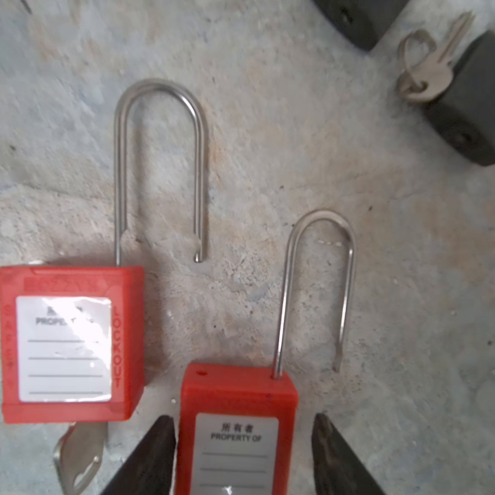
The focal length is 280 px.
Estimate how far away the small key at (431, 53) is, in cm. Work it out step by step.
Physical size ≈ 1.9 cm
Opposite edges: (400, 42), (451, 60)
Apparent size = √((451 − 400)² + (60 − 42)²) = 54 px
Distance = focal length × physical size / apparent size = 280 × 1.9 / 54 = 9.9 cm
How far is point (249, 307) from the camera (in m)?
0.110
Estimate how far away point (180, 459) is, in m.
0.093
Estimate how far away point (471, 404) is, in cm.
12.1
